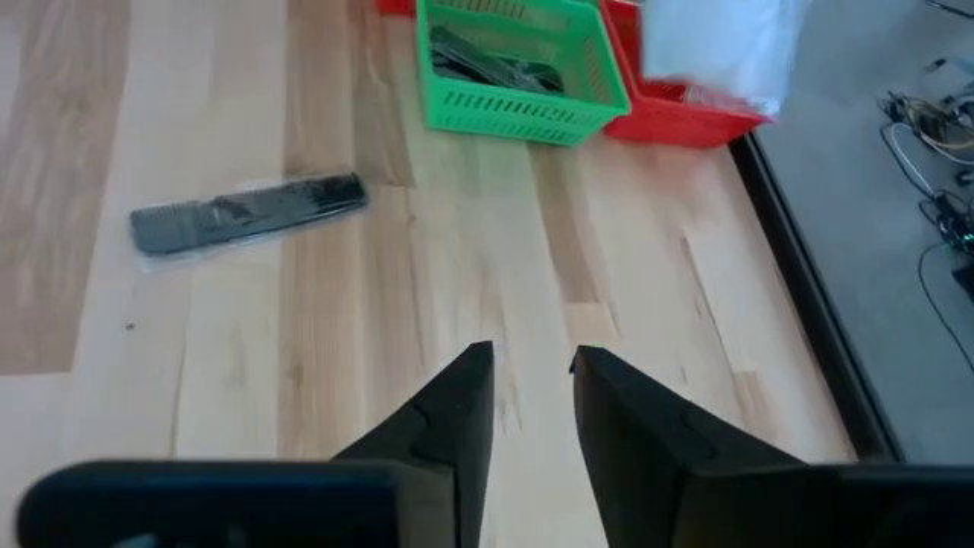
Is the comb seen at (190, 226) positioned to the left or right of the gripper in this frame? Left.
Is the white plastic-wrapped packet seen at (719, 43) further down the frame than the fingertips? No.
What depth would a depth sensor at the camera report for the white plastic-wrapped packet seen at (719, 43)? 40.8 cm.
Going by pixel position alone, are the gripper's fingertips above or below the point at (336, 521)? Above.
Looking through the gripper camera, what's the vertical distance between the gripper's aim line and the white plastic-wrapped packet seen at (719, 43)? Up 9.3 cm.
